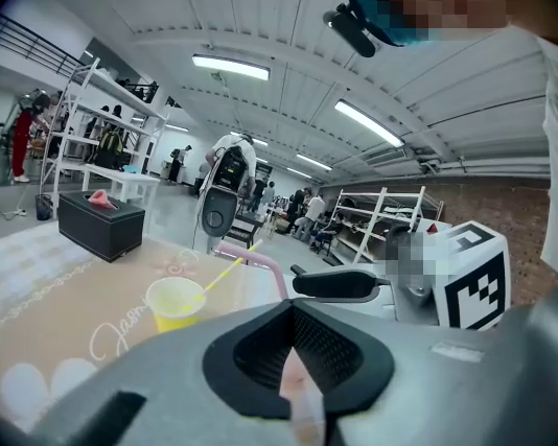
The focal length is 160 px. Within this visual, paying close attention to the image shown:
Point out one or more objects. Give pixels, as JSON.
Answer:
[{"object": "yellow cup", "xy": [177, 305]}]

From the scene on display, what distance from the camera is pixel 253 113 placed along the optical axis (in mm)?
3339

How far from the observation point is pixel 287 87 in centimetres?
229.4

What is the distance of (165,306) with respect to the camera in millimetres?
156

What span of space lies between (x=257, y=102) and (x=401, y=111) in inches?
115.40

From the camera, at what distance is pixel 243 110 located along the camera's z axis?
10.823ft

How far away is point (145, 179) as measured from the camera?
1.52m

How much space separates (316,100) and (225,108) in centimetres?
258.7

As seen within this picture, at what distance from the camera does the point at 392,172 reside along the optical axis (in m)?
3.28

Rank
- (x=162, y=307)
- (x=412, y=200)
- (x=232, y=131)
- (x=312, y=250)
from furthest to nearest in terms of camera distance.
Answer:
(x=232, y=131) > (x=312, y=250) > (x=412, y=200) > (x=162, y=307)

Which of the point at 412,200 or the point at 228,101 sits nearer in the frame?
the point at 412,200

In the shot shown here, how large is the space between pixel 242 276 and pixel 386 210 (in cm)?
324.9

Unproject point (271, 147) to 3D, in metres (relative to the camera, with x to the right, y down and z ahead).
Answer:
(-0.264, -2.425, 4.810)

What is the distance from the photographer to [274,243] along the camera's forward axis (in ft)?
11.55

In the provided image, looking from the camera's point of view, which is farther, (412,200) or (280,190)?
(280,190)

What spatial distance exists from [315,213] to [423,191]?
2.64 meters

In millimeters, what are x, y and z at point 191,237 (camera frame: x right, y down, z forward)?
(-1355, 223, 2283)

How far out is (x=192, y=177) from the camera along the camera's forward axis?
5140 mm
